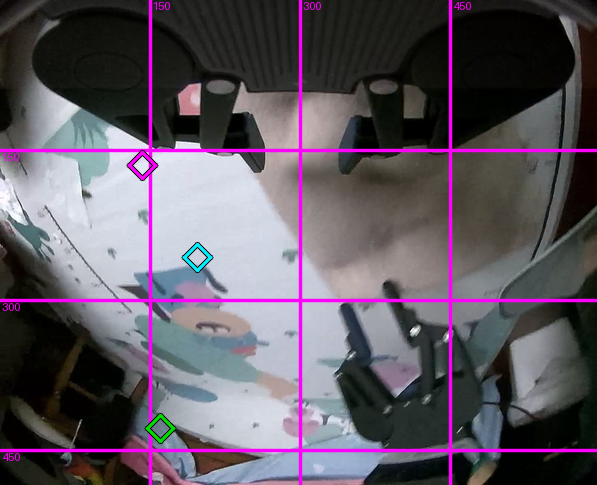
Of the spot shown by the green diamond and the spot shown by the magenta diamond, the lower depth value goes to the spot shown by the magenta diamond.
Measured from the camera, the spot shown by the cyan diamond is 364 millimeters away.
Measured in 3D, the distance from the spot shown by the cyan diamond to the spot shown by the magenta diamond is 147 millimeters.
